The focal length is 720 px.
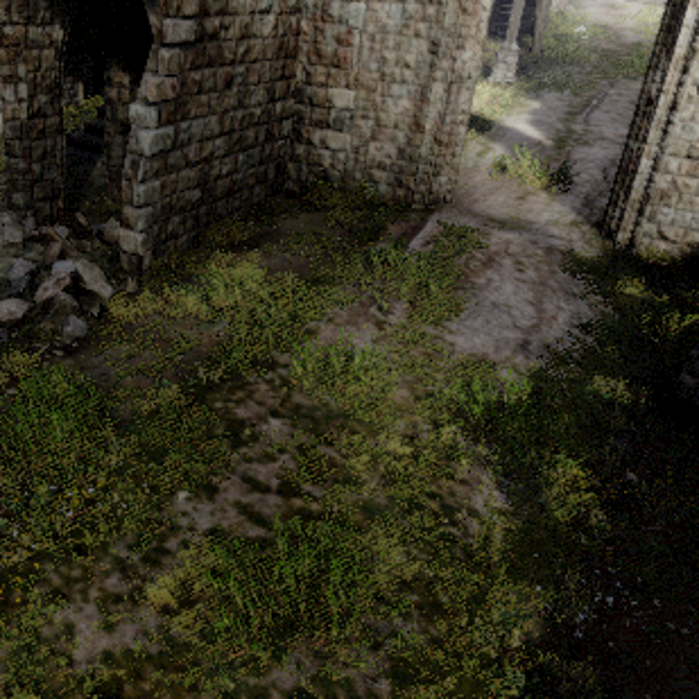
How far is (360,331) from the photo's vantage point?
36.4ft

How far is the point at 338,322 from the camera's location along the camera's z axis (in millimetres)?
11226

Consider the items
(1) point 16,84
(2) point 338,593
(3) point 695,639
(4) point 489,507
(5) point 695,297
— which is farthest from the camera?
(5) point 695,297

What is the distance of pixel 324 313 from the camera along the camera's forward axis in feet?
37.6

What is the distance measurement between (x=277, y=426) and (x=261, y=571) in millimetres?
2199

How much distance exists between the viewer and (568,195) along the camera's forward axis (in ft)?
54.3

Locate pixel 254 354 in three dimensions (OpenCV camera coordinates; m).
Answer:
(-1.42, 0.05, 10.39)

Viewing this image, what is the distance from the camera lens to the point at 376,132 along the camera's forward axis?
15.3 metres

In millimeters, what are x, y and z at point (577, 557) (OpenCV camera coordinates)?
(2215, 2074, 7903)

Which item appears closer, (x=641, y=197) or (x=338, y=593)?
(x=338, y=593)

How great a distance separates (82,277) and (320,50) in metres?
7.10

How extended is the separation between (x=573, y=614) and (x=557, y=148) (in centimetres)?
1443

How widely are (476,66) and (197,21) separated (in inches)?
225

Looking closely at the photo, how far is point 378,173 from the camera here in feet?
51.4

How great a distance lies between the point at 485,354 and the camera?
35.6 ft

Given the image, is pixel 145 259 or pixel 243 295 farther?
pixel 145 259

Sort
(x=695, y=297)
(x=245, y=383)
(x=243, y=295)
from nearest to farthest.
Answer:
(x=245, y=383)
(x=243, y=295)
(x=695, y=297)

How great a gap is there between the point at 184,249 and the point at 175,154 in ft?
6.16

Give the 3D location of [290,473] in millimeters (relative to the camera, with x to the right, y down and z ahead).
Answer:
(-721, 1411, 8361)

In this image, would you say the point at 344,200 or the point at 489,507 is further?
the point at 344,200

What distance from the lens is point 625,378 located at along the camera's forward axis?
1094 centimetres

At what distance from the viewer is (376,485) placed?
8374mm

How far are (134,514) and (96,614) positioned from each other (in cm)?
119
